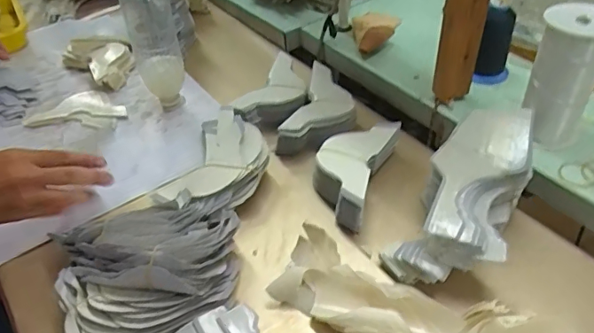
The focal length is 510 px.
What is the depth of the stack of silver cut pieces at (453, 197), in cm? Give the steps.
Edges: (520, 108), (429, 283)
Real size ~ 20.6 cm
Size in pixels = sqrt((520 - 429)**2 + (283 - 108)**2) = 197 px
Distance = focal length * real size / size in pixels = 510 * 20.6 / 197 = 53.3 cm
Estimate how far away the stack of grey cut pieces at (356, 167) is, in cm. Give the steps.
Edges: (397, 121), (351, 231)
Real size ~ 14.7 cm
Size in pixels = sqrt((397 - 351)**2 + (231 - 121)**2) = 119 px
Distance = focal length * real size / size in pixels = 510 * 14.7 / 119 = 63.0 cm
